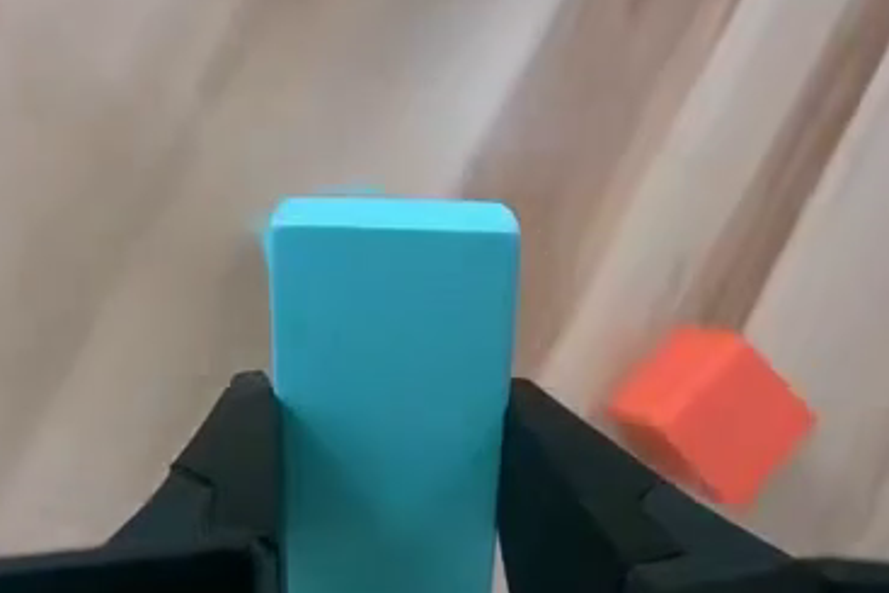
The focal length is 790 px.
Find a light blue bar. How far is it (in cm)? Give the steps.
Location: (391, 267)
Opposite edges: (284, 423), (500, 423)
Size in pixels = 500 - 284 = 216 px
True size ≈ 2.6 cm
Depth = focal length · true size / size in pixels = 790 · 2.6 / 216 = 9.5 cm
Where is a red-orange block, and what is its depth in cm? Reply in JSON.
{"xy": [715, 417], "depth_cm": 17.8}
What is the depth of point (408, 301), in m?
0.090
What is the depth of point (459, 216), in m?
0.092
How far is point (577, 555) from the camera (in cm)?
7.6
